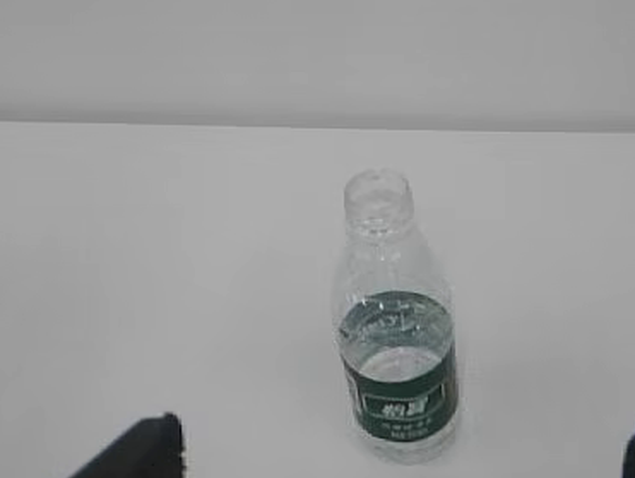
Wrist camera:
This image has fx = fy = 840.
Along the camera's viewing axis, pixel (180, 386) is 51.0 cm out.
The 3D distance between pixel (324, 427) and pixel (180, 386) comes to 9.4 cm.
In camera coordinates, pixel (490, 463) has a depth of 44.2 cm.
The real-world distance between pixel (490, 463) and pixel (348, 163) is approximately 28.3 cm.
